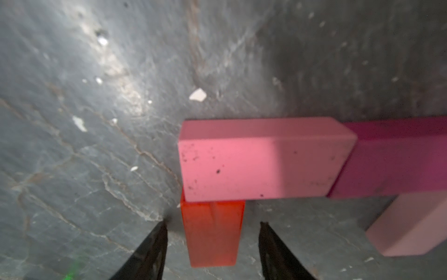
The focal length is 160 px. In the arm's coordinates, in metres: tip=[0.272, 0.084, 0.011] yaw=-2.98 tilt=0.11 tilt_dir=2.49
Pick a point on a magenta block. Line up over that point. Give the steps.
Magenta block: at (396, 159)
Spot straight below the gripper: (215, 222)
Error right in the picture: about 0.068 m
Error up in the picture: about 0.057 m
Picture right, in the arm's axes = (cos(yaw), sin(yaw)) = (cos(-2.98), sin(-2.98)) = (-0.987, -0.161)
Picture up, in the arm's axes = (-sin(yaw), cos(yaw)) = (0.161, -0.987)
Move = error right * picture right + error up * picture up = 0.068 * (-0.987, -0.161) + 0.057 * (0.161, -0.987) = (-0.058, -0.067) m
New position = tip + move = (0.272, 0.084) + (-0.058, -0.067) = (0.214, 0.017) m
Length of the move = sqrt((-0.058)^2 + (-0.067)^2) = 0.089 m
Lined up before moving (within 0.02 m)? 0.089 >= 0.02, so no
